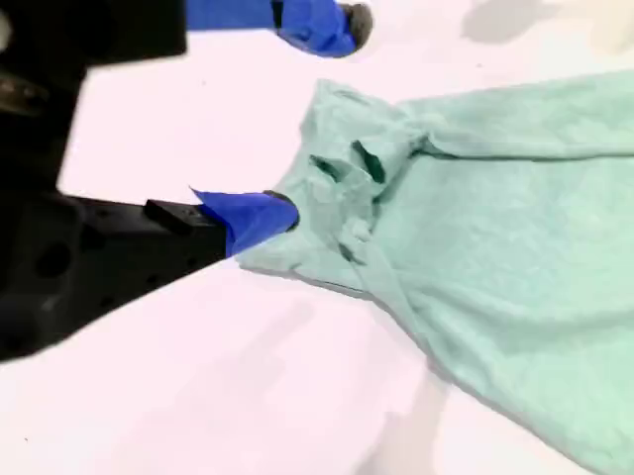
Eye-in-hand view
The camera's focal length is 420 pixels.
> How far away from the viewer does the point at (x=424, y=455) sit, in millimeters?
179 millimeters
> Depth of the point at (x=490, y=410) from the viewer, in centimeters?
17.0 centimeters
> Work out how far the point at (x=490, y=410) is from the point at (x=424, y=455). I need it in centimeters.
3.6 centimeters
